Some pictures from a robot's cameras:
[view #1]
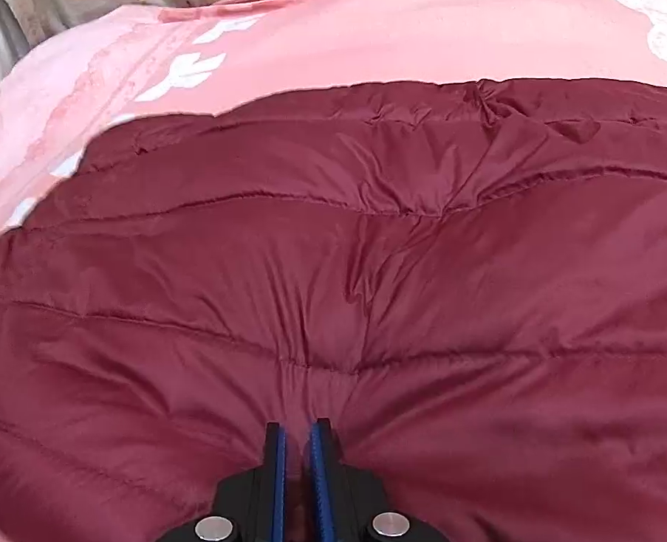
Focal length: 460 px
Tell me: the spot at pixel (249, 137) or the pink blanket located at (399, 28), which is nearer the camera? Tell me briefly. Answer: That's the spot at pixel (249, 137).
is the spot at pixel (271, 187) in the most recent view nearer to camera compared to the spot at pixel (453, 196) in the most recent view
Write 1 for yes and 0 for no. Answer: 0
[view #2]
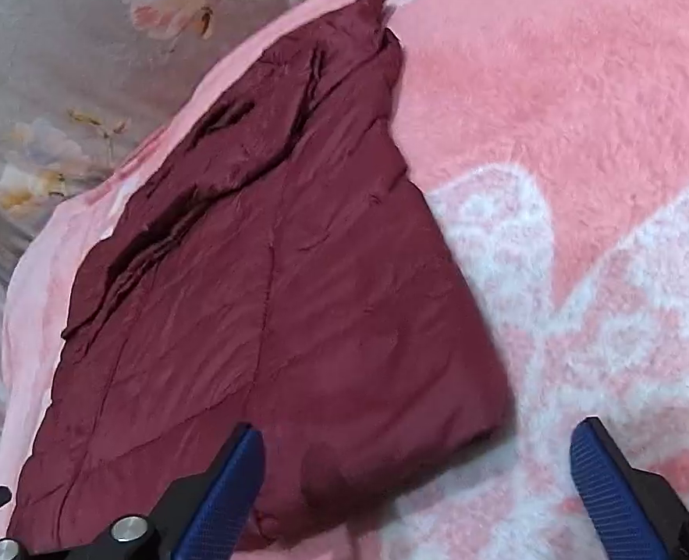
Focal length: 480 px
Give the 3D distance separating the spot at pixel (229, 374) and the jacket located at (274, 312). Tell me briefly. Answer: Estimated: 3.6cm.
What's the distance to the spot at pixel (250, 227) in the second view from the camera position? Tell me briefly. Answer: 30.5cm from the camera.
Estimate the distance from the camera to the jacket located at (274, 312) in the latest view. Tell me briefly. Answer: 22.8cm.
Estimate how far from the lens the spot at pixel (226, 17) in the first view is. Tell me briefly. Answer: 63.8cm or so.
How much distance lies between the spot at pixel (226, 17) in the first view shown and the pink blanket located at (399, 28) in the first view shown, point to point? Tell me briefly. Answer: Estimated: 34.3cm.
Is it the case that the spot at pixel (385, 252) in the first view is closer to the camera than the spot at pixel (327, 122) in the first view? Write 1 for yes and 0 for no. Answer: 1
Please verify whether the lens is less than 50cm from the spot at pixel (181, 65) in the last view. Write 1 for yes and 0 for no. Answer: 0
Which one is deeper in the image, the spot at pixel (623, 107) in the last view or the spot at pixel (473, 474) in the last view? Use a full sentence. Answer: The spot at pixel (623, 107) in the last view, it's more distant.
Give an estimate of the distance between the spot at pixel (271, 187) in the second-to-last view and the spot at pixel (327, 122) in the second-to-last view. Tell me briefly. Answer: My estimate is 5.2cm.
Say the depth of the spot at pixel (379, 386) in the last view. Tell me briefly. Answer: About 15.7cm from the camera.
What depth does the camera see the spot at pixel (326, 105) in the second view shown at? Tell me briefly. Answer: Roughly 33.5cm.
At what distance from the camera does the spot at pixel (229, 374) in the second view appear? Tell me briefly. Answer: Roughly 22.2cm.
